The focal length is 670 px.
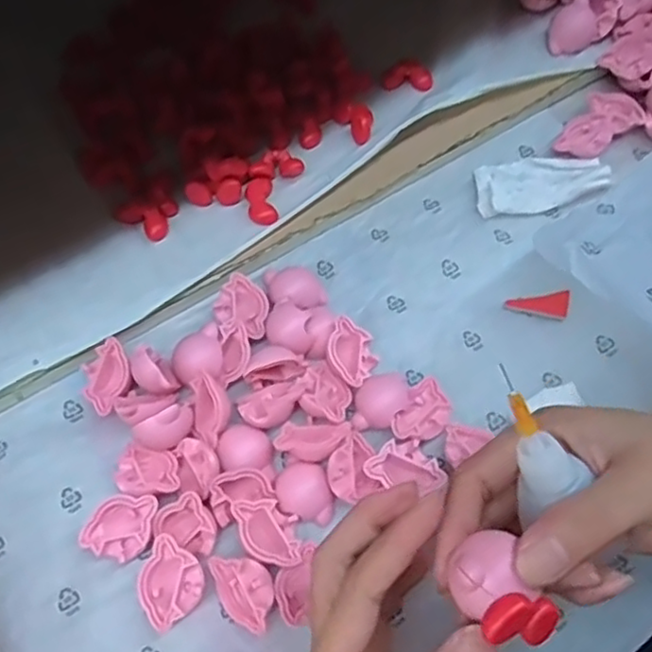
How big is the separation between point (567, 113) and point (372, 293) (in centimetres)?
18.6

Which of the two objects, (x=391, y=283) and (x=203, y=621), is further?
(x=391, y=283)

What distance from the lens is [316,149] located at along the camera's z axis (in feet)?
1.332

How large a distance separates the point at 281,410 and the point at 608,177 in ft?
0.790

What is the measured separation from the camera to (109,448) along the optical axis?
33.5cm

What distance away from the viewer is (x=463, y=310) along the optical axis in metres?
0.366

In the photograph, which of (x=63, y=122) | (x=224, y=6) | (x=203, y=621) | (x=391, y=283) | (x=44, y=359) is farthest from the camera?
(x=224, y=6)

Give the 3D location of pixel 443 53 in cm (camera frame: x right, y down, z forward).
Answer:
(7.6, -17.6, 43.4)

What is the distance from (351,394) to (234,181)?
138 mm

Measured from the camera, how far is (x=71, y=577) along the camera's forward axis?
0.303 metres

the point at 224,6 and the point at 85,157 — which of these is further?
the point at 224,6

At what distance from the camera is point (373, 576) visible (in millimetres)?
221

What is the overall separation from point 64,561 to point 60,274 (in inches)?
5.89

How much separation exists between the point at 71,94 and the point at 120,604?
30.9 centimetres

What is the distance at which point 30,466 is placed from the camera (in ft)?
1.075

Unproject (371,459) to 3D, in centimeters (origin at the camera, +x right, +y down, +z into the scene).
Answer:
(2.1, 6.2, 31.3)

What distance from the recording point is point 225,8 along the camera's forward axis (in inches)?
17.99

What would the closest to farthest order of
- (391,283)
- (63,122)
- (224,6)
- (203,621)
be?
(203,621) → (391,283) → (63,122) → (224,6)

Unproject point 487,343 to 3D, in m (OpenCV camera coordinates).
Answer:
(0.086, 0.009, 0.358)

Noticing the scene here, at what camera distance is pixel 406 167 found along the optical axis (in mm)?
398

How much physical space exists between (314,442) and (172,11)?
0.324 meters

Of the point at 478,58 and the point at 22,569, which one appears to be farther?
the point at 478,58

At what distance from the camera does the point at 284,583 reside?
0.290 m
